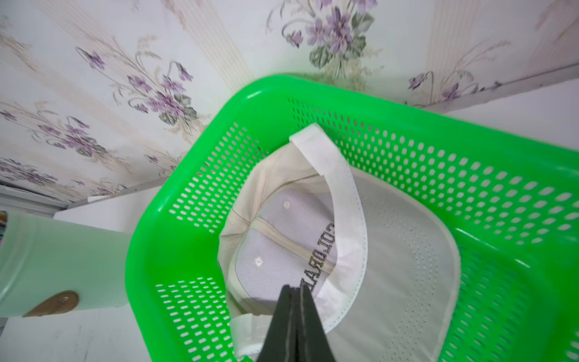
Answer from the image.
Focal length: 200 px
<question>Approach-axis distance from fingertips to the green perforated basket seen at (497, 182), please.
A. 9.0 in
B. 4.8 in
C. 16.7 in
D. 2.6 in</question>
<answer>D.</answer>
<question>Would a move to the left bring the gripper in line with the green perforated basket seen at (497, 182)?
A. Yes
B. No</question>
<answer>B.</answer>
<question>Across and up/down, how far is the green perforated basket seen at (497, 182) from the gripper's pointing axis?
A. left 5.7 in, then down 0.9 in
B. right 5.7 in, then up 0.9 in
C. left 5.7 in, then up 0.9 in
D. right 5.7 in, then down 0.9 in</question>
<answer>B.</answer>
